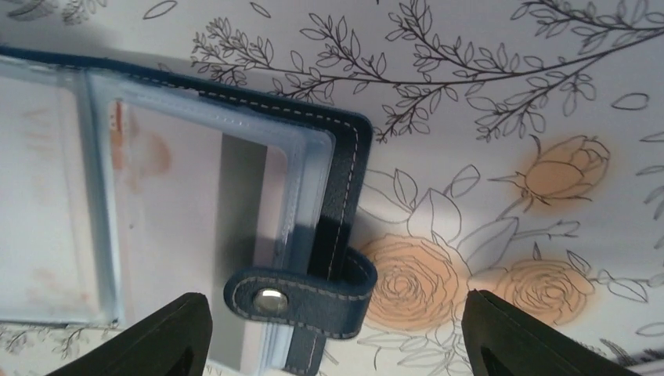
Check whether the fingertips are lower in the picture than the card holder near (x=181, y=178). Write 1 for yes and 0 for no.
1.
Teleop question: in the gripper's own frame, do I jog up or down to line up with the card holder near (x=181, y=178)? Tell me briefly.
It's up in the gripper's frame.
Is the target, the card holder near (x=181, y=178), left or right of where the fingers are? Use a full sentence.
To line up with the card holder near (x=181, y=178), the gripper must shift left.
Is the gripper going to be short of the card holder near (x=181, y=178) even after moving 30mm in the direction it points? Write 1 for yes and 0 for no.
0
